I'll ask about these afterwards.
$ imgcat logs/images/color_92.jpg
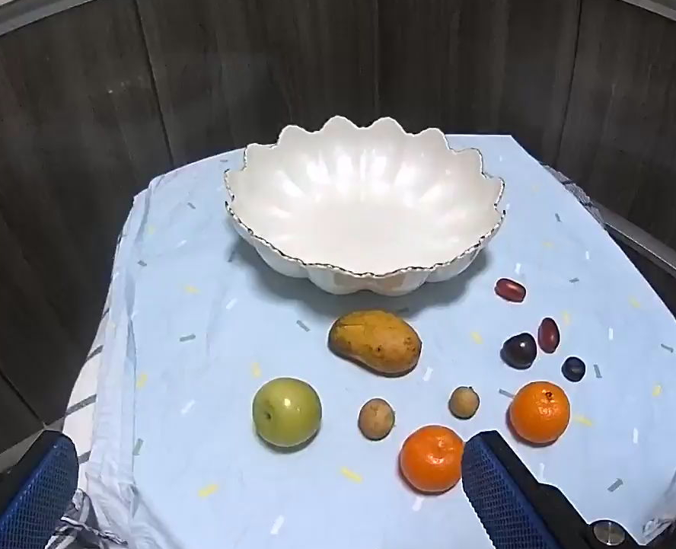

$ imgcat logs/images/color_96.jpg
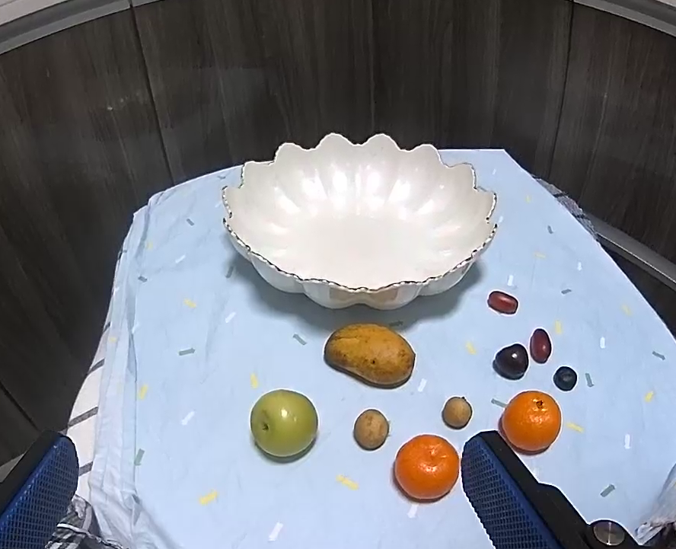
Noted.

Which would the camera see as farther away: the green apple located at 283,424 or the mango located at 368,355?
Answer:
The mango is more distant.
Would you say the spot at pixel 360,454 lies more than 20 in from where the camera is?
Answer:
Nope.
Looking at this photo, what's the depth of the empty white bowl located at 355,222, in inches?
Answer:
It's roughly 21.3 in from the lens.
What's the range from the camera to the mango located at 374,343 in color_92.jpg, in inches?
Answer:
It's roughly 13.9 in from the lens.
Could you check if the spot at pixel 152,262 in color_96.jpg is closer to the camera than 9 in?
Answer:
Nope.
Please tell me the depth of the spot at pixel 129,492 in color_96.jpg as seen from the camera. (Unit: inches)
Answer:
The depth is 11.2 in.
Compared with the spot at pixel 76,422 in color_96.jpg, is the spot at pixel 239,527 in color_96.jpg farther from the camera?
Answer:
Nope.
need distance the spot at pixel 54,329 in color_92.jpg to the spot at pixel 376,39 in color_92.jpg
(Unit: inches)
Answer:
Just about 29.9 in.
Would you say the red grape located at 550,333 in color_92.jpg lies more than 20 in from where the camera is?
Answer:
Nope.
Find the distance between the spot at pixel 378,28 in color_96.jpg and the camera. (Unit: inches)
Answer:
Estimated at 30.7 in.
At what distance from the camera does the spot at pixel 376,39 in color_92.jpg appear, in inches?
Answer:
31.6 in or so.
